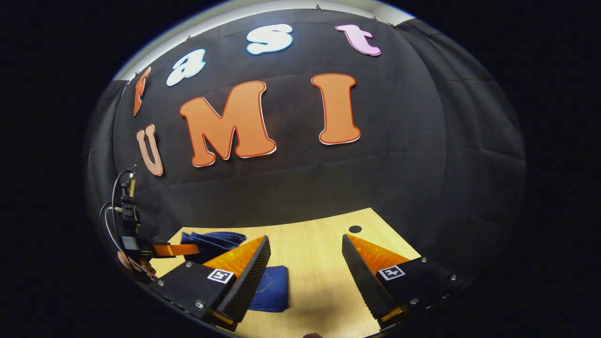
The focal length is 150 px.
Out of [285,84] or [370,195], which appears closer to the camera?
[285,84]

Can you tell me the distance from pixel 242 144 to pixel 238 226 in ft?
1.38

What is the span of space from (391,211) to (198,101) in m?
0.92

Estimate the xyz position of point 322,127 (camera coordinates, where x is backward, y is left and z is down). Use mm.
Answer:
(-433, -63, -155)

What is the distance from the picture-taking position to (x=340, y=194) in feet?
1.80

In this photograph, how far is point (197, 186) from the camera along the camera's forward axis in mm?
477

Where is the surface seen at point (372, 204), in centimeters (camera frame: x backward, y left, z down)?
(-59.5, -30.9, 15.7)

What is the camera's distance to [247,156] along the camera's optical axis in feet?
1.45

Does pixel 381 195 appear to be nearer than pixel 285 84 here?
No

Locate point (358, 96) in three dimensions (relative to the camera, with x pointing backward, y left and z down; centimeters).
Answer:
(-40.2, -18.0, -27.8)

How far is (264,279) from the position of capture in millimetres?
300

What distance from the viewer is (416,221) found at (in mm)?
542

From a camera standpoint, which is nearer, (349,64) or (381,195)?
(349,64)

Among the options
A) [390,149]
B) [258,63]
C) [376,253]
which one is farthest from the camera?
[390,149]

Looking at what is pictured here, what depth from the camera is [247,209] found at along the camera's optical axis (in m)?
0.54

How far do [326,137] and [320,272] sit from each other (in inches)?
17.65

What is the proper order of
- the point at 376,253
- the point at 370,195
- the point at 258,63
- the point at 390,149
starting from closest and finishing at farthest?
the point at 376,253 → the point at 258,63 → the point at 390,149 → the point at 370,195

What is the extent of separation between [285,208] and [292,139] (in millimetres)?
294

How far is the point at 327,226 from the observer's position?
1.799 feet

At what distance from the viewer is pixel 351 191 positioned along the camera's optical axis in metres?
0.55

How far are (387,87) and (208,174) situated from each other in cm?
73.4

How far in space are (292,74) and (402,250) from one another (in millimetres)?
689

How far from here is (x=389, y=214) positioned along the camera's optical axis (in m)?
0.60
